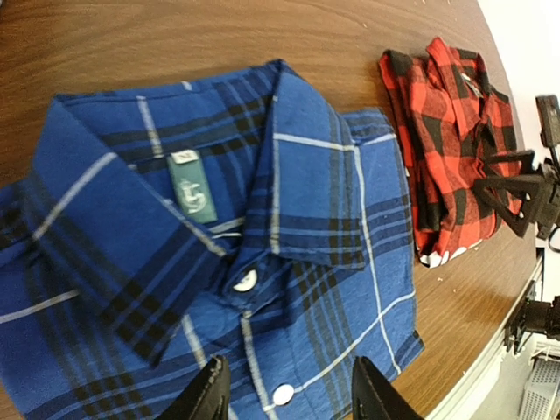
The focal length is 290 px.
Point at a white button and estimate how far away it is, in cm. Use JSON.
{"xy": [248, 282], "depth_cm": 13.9}
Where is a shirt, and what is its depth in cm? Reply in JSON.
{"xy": [453, 118], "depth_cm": 25.5}
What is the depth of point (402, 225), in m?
0.204
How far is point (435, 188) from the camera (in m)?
0.230
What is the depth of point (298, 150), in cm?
15.6
